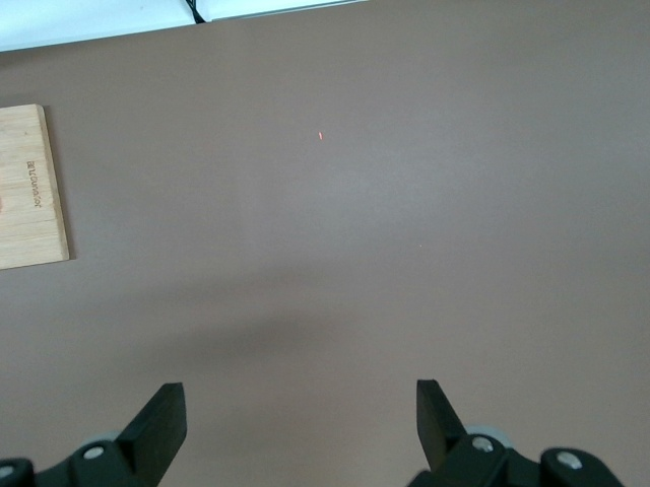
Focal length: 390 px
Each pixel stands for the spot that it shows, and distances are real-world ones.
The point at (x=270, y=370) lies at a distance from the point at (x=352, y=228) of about 25.8 cm.
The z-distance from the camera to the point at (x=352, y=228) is 60.8 cm.
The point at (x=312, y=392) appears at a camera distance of 62.2 cm.
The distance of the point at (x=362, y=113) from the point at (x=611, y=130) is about 38.8 cm.
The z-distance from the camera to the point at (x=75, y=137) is 59.6 cm.
